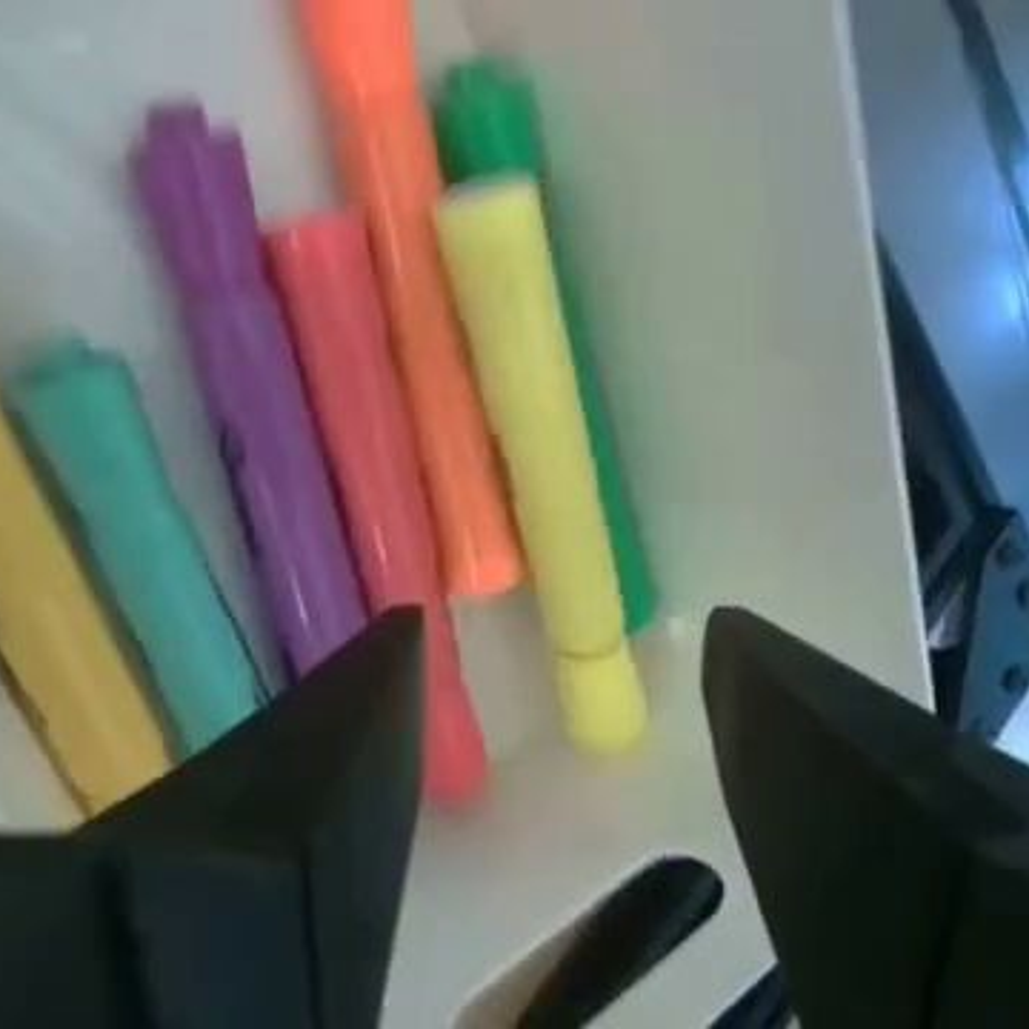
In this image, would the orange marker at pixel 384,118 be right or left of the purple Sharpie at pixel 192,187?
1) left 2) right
2
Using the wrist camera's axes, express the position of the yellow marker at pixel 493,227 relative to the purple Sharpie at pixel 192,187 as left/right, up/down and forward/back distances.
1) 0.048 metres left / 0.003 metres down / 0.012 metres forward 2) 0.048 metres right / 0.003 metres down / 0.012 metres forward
2
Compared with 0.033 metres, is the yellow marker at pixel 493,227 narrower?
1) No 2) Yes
2
